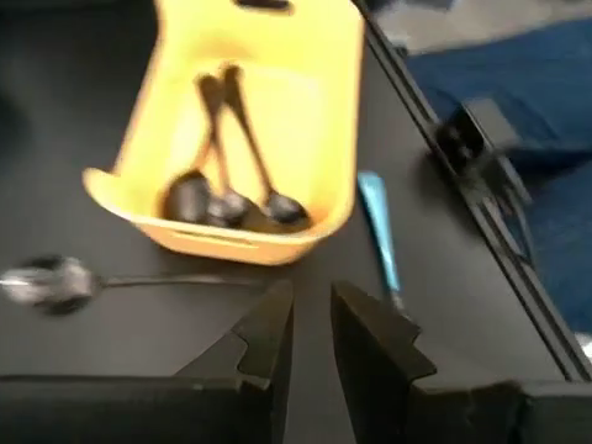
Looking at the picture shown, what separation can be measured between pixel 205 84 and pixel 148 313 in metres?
0.193

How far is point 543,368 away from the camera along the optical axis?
28.1 cm

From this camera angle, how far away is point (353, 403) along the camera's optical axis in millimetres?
85

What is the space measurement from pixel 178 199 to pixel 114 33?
195mm

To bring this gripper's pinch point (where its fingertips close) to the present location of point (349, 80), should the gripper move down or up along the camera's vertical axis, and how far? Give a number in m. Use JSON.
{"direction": "up", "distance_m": 0.115}

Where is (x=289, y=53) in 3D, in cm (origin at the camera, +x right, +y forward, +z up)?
(-0.6, 33.8, 14.2)

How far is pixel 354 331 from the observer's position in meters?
0.083

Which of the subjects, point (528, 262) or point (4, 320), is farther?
point (528, 262)

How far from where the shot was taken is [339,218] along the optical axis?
0.224 m

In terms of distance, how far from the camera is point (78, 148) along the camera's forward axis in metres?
0.309

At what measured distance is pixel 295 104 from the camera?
34.7 centimetres

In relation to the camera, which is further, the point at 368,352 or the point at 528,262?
the point at 528,262

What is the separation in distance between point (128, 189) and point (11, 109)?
6.25 inches

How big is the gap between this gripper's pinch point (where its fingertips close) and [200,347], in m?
0.178

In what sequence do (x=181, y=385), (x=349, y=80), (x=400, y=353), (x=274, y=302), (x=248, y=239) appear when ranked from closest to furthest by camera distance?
(x=181, y=385), (x=400, y=353), (x=274, y=302), (x=248, y=239), (x=349, y=80)

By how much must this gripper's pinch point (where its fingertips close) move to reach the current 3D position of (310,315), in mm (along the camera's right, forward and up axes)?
(6, 169, -45)

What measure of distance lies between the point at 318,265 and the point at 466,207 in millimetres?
132

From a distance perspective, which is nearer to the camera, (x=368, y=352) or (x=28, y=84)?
(x=368, y=352)

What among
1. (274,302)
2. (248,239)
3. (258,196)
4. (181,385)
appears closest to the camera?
(181,385)

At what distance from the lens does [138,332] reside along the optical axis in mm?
261

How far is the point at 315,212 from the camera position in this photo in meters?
0.296

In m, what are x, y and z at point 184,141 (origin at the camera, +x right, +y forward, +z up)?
(-0.091, 0.318, 0.065)

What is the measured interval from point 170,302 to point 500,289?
0.239 metres

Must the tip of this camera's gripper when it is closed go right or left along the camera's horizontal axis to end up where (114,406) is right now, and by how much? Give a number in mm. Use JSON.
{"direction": "left", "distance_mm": 20}

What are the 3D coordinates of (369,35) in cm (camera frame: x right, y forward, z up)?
(7.1, 39.3, 18.2)

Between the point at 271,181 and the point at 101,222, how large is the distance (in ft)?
0.432

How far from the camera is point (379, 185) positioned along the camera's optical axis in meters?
0.319
